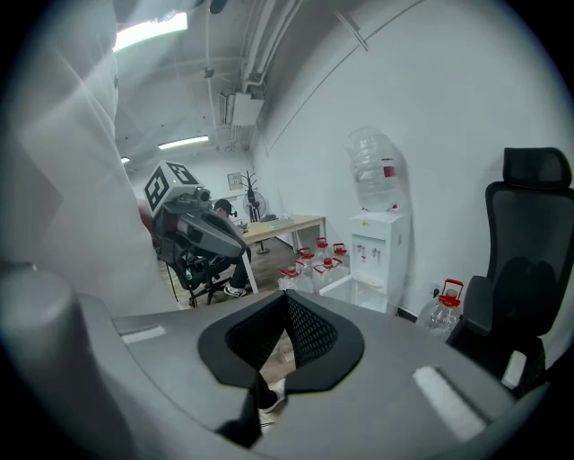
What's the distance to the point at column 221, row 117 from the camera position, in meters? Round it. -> 2.3 m, roughly.
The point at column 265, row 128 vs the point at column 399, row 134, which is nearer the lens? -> The point at column 399, row 134 is closer to the camera.
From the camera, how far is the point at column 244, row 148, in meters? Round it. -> It's about 4.0 m away.
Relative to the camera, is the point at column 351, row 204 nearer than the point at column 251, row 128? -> yes
